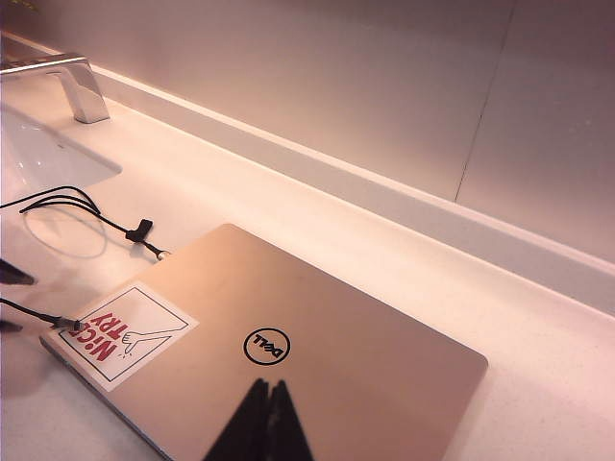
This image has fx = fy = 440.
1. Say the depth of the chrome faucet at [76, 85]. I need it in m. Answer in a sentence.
In camera coordinates, the chrome faucet at [76, 85] has a depth of 0.745 m.
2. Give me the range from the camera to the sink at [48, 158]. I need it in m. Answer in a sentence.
The depth of the sink at [48, 158] is 0.679 m.
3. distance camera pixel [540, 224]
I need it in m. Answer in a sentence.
The distance between the camera and pixel [540, 224] comes out to 0.491 m.
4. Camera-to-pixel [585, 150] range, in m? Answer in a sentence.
The camera sees pixel [585, 150] at a depth of 0.430 m.
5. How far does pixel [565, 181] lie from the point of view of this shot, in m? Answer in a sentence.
Measured from the camera, pixel [565, 181] is 0.454 m away.
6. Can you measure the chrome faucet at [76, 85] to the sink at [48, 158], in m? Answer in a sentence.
Measured point to point, the chrome faucet at [76, 85] and the sink at [48, 158] are 0.150 m apart.
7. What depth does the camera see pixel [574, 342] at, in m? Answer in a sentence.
The camera sees pixel [574, 342] at a depth of 0.439 m.
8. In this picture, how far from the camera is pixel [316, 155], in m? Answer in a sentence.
In this image, the depth of pixel [316, 155] is roughly 0.629 m.
